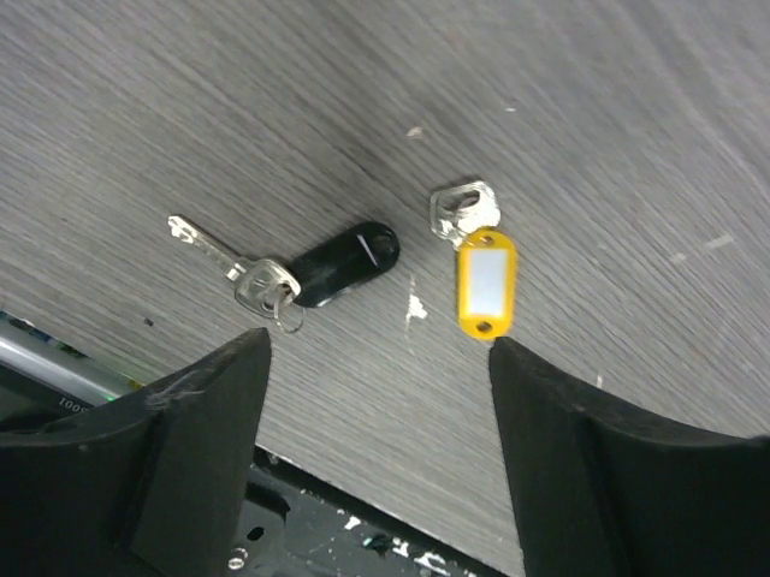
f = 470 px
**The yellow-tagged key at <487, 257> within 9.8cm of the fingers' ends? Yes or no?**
Yes.

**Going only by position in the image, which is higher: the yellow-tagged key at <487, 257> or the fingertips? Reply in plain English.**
In the image, the yellow-tagged key at <487, 257> appears higher than the fingertips.

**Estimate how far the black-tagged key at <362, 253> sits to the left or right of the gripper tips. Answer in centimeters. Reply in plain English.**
I'd say 0.6cm to the left.

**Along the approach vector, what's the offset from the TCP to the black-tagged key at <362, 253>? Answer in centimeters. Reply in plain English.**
Approximately 4.1cm.

